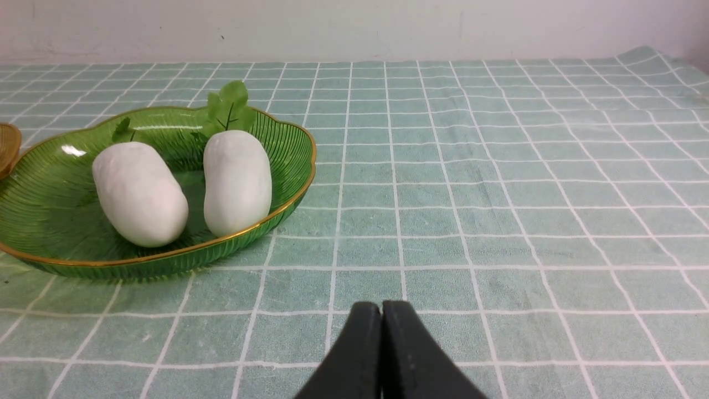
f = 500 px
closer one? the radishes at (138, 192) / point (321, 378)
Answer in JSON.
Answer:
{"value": "point (321, 378)"}
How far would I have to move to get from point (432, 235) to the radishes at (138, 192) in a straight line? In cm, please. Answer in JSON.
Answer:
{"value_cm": 21.5}
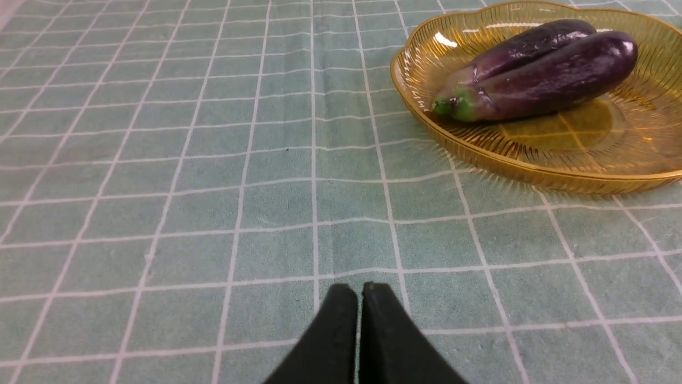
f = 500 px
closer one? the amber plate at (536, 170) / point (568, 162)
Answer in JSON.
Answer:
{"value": "amber plate at (536, 170)"}
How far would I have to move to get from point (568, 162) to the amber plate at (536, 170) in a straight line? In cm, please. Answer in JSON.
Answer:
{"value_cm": 6.7}
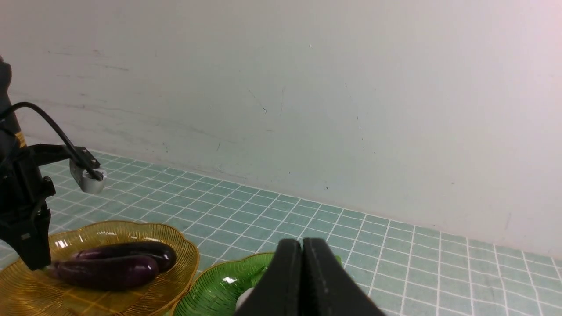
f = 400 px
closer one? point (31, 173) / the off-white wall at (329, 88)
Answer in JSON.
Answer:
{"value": "point (31, 173)"}
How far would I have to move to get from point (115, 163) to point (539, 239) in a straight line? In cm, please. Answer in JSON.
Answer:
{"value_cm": 91.6}
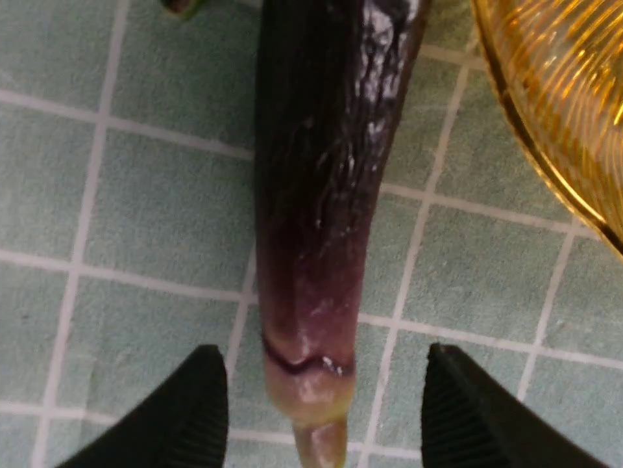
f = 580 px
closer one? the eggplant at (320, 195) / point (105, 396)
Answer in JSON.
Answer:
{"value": "eggplant at (320, 195)"}
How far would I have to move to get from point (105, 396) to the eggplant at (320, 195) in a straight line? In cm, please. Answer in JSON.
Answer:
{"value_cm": 8.6}
